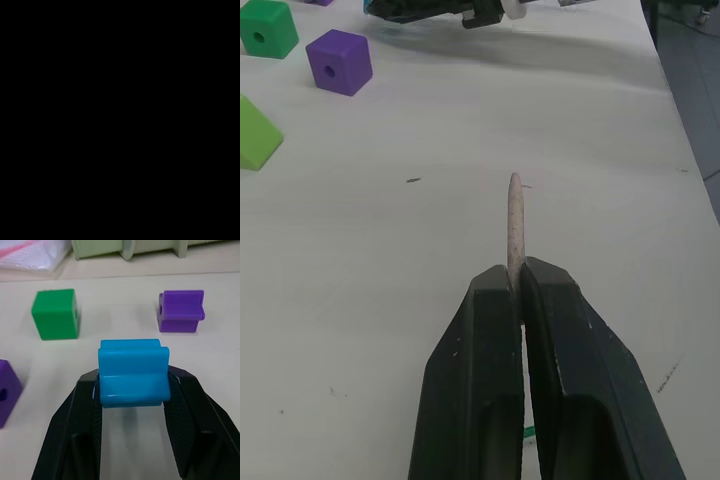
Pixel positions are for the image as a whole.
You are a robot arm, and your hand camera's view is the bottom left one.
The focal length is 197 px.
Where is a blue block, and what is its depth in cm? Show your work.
Pixel: (134, 371)
Opposite edges: (99, 374), (167, 371)
Span in the image = sqrt((167 - 99)**2 + (374 - 371)**2) = 68 px
Physical span ~ 3.0 cm
Distance from the camera = focal length * physical span / span in the image = 197 * 3.0 / 68 = 8.7 cm
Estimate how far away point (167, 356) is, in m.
0.083
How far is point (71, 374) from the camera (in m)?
0.142
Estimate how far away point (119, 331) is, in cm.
17.6
